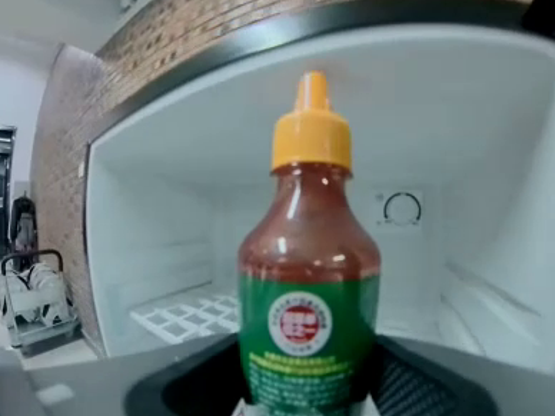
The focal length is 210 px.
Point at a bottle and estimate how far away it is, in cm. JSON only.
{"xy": [308, 260], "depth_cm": 6.1}
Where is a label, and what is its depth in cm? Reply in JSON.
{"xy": [305, 336], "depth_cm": 6.1}
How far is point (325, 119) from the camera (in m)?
0.07
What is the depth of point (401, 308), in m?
0.26
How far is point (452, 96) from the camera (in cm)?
8.0
